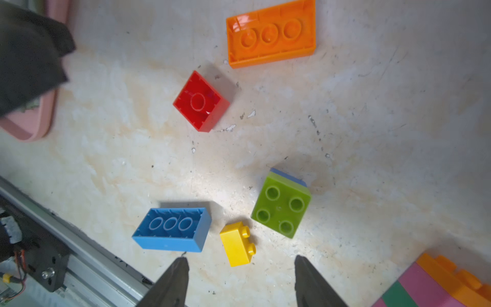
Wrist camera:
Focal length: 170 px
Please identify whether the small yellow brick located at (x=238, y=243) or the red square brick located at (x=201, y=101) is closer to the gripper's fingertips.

The small yellow brick

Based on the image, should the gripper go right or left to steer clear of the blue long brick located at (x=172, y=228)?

Right

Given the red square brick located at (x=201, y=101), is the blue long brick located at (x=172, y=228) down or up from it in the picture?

Down

